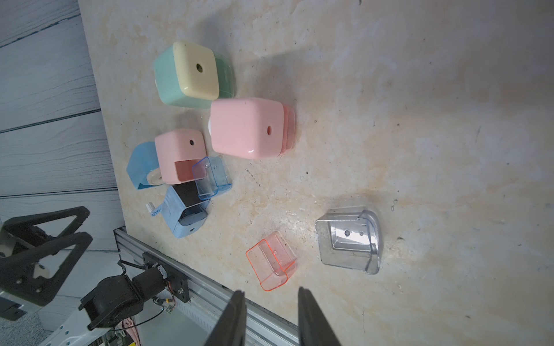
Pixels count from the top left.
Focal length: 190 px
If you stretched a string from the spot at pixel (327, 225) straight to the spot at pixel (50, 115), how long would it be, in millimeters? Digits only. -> 768
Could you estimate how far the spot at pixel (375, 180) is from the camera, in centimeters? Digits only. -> 20.0
